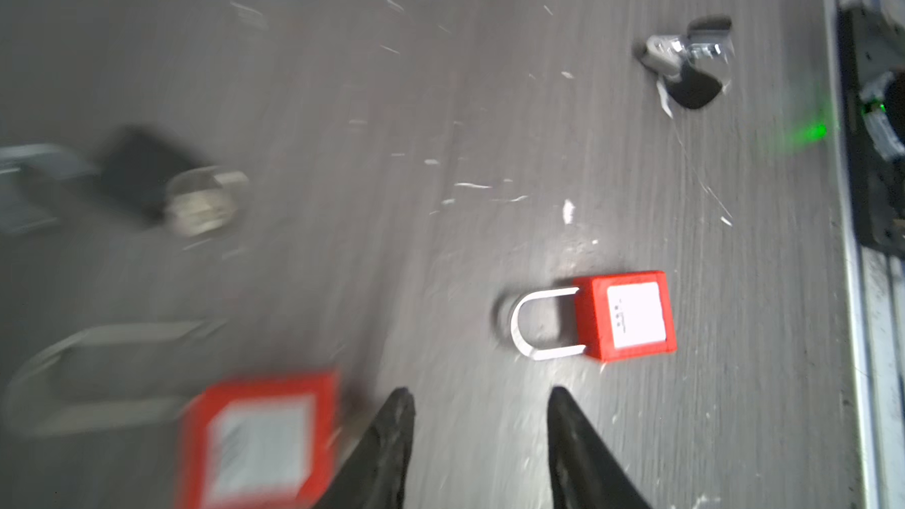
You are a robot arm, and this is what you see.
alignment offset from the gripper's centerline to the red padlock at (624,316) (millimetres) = right by 74, down by 29
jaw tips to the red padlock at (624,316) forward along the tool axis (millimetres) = 66
